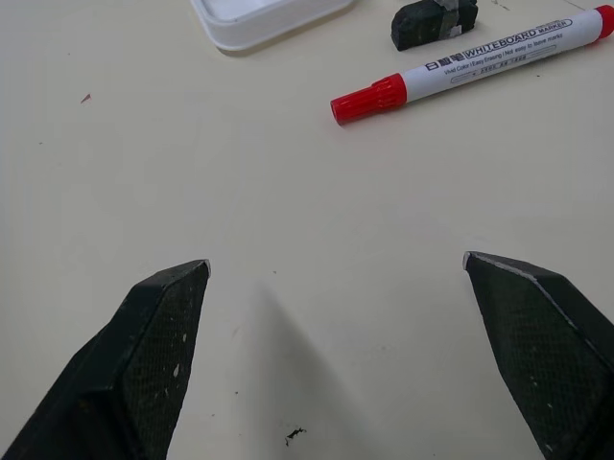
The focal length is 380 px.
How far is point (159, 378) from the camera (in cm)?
6.8
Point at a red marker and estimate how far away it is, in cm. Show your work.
Pixel: (469, 63)
Endpoints: (469, 50), (479, 79)
Apparent size = sqrt((479 - 469)^2 + (79 - 50)^2) = 31 px
Real size ≈ 1.3 cm
Distance from the camera = focal length * real size / apparent size = 380 * 1.3 / 31 = 15.9 cm
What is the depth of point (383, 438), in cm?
10.4
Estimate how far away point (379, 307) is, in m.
0.120
